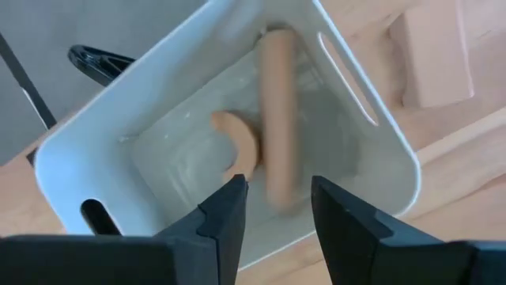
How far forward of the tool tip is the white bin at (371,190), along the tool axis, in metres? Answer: About 0.042 m.
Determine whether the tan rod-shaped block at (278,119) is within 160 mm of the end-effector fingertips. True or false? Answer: true
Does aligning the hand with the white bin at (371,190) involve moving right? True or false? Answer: true
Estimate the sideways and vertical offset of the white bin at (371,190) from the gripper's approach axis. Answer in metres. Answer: 0.062 m to the right; 0.024 m down.
